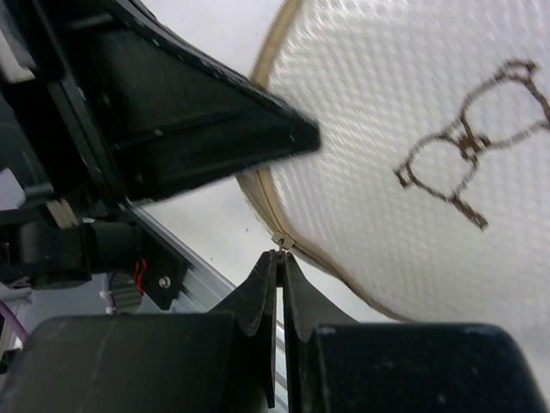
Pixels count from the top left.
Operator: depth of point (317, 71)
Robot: Somewhere near 4.8 inches.
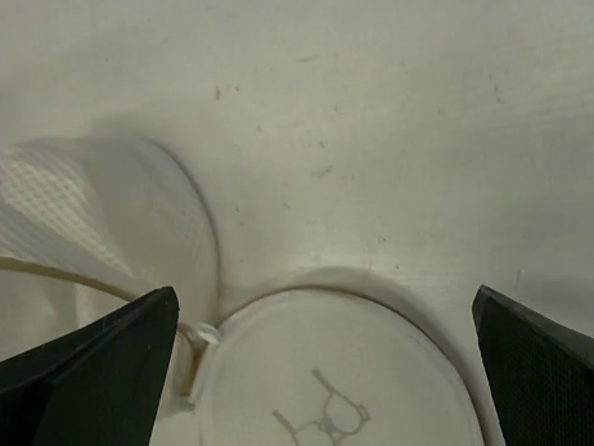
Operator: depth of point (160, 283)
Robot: Somewhere near 10.8 inches.
